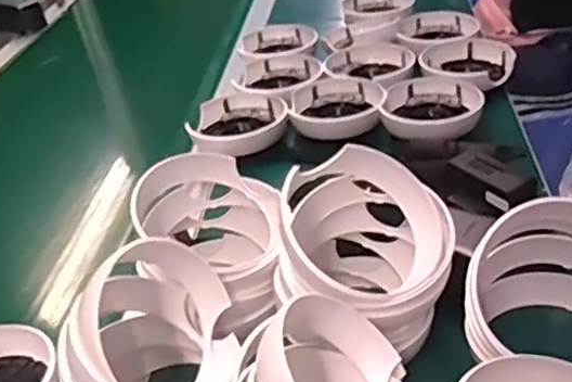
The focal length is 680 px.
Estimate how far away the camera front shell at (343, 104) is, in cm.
80.4
